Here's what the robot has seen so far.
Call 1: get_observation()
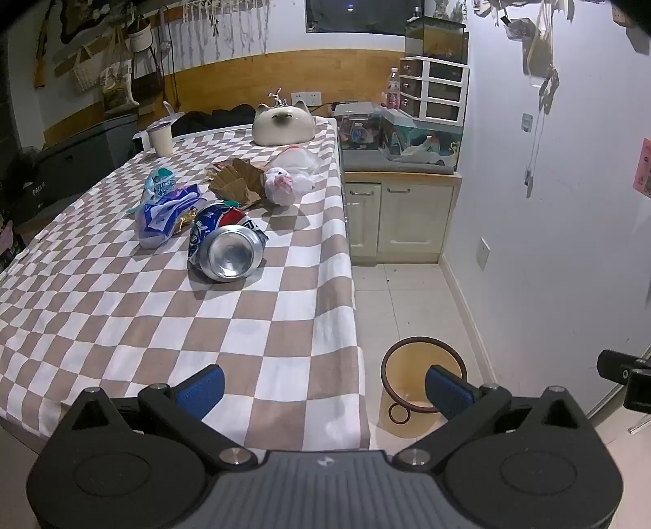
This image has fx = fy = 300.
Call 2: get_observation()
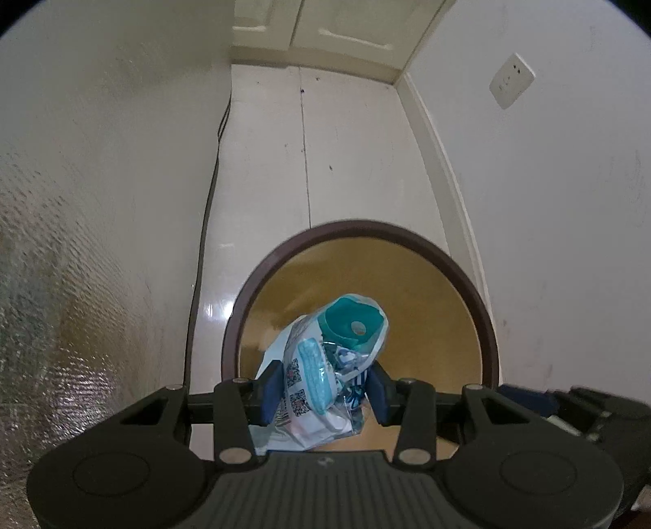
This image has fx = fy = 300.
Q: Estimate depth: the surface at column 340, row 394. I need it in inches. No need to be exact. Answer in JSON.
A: {"result_in": 5}
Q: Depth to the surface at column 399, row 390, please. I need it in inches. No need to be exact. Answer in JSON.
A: {"result_in": 4}
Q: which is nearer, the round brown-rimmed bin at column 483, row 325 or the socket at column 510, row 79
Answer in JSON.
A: {"result": "round brown-rimmed bin"}
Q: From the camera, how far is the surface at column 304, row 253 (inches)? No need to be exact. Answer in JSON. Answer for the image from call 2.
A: {"result_in": 10}
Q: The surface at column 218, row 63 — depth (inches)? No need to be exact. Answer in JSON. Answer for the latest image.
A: {"result_in": 16}
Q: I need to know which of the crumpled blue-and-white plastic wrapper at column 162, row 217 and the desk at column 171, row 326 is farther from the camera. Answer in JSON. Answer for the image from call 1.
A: {"result": "crumpled blue-and-white plastic wrapper"}
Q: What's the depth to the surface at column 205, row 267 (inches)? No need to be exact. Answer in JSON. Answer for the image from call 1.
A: {"result_in": 12}
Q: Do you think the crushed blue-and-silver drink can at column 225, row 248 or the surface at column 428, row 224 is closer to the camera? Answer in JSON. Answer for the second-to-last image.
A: {"result": "crushed blue-and-silver drink can at column 225, row 248"}
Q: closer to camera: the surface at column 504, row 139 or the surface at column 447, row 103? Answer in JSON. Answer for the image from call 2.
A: {"result": "surface at column 504, row 139"}
